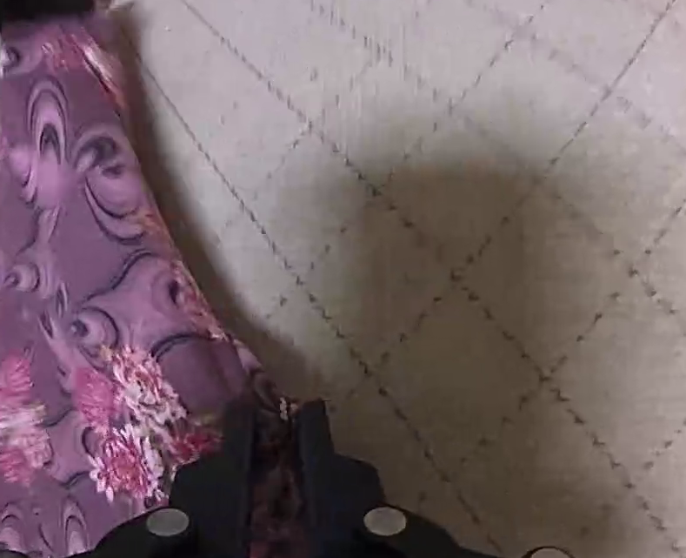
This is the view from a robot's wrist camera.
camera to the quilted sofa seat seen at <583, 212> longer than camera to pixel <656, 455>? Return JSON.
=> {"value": true}
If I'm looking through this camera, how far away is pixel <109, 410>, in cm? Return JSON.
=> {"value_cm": 14.5}
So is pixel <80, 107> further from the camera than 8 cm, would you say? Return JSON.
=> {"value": true}
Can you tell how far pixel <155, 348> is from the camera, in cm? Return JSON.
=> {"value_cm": 13.5}
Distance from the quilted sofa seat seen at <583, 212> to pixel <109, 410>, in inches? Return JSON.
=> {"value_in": 5.6}
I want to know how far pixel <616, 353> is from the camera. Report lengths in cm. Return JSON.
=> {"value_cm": 11.5}
